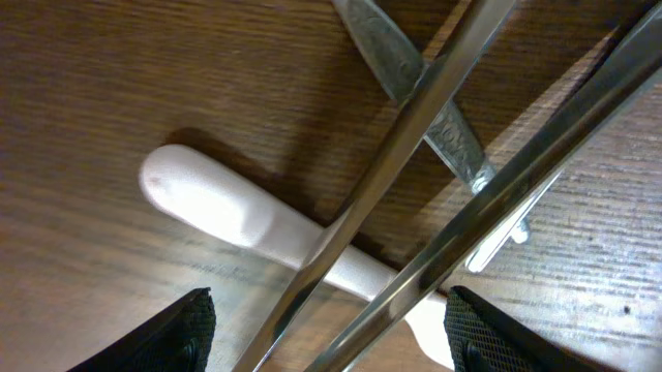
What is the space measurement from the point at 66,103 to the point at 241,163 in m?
0.06

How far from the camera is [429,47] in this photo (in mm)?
82

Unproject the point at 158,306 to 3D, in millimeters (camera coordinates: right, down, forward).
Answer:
(-67, 46, 129)

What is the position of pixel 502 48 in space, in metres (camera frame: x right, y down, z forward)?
(0.041, -0.033, 0.080)

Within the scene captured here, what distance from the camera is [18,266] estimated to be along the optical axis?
132mm

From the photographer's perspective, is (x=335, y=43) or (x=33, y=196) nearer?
(x=335, y=43)

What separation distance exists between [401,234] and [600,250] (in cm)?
5.6

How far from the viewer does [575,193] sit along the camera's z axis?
0.09 meters

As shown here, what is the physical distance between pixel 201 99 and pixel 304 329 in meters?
0.09

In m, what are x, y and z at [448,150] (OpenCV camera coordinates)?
(0.031, -0.010, 0.090)

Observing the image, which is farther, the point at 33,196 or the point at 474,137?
the point at 33,196

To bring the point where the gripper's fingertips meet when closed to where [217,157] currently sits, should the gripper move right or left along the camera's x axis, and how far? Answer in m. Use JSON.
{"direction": "left", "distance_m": 0.034}

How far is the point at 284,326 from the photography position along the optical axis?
0.12 m

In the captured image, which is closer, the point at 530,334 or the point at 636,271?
the point at 530,334

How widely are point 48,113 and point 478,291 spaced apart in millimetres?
147

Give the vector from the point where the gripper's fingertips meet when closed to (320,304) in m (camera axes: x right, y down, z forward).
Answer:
(-0.003, 0.008, 0.023)

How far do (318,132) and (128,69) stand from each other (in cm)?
5.7

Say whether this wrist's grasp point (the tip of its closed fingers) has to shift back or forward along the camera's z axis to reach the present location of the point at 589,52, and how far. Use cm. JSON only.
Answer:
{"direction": "back", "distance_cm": 1.8}

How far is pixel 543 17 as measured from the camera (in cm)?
7.6

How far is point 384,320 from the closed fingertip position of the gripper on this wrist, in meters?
0.02

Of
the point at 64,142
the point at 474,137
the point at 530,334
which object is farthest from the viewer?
the point at 64,142

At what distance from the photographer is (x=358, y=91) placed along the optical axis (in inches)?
3.49

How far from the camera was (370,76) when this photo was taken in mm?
87

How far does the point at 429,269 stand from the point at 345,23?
70mm

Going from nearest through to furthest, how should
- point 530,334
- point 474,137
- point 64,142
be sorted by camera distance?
point 530,334, point 474,137, point 64,142

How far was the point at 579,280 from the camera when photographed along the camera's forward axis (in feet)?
0.33

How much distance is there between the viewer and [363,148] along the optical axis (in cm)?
9.4
